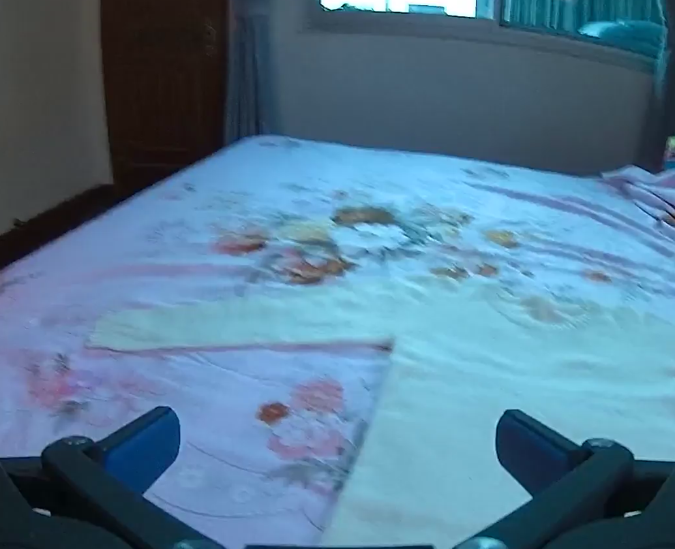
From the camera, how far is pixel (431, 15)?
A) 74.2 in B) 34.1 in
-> A) 74.2 in
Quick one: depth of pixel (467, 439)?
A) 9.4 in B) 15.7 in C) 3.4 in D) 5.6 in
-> B) 15.7 in
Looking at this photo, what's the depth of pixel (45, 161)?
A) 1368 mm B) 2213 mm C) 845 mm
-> B) 2213 mm
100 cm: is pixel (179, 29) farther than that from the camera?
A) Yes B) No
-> A) Yes
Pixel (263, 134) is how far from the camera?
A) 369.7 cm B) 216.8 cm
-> B) 216.8 cm
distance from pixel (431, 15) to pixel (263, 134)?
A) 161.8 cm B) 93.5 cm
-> B) 93.5 cm
